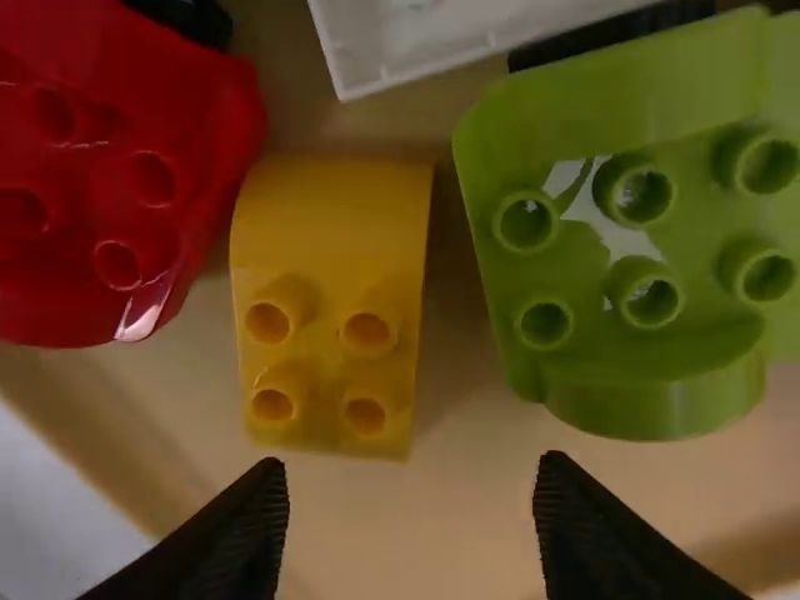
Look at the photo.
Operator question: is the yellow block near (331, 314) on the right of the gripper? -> no
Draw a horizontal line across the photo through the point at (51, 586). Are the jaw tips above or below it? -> above
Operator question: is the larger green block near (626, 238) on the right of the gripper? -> yes
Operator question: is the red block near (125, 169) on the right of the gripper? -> no
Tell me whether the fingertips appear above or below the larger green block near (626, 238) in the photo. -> below
